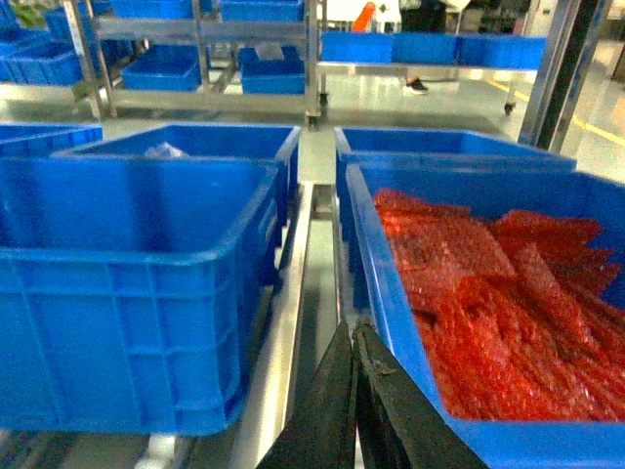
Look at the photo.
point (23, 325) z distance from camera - 0.280 m
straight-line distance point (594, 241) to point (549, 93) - 0.420 m
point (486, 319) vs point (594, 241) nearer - Point (486, 319)
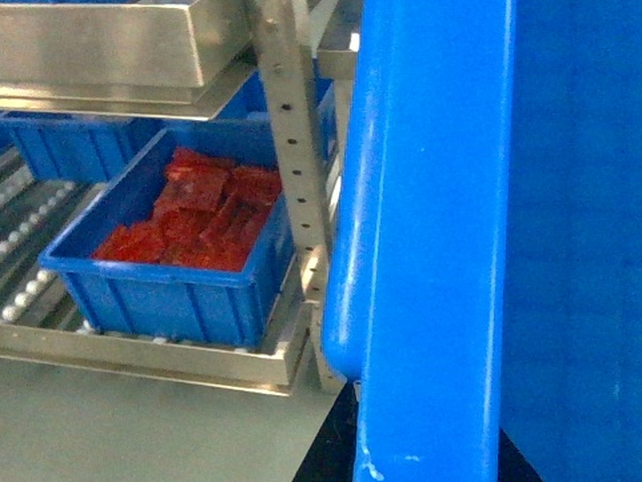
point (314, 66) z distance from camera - 0.701 m
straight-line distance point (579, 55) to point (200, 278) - 0.683 m
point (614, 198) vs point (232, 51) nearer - Point (614, 198)
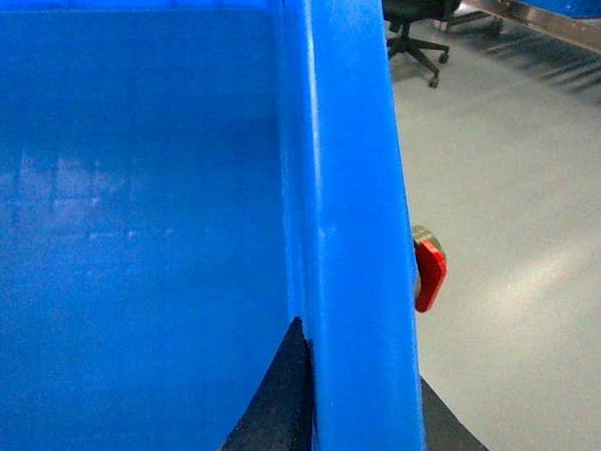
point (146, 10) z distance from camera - 0.256 m
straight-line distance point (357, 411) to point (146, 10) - 0.276 m
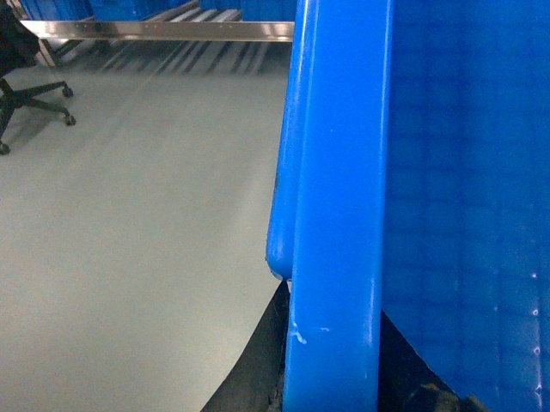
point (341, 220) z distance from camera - 0.064 m
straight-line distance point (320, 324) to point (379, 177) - 0.029 m
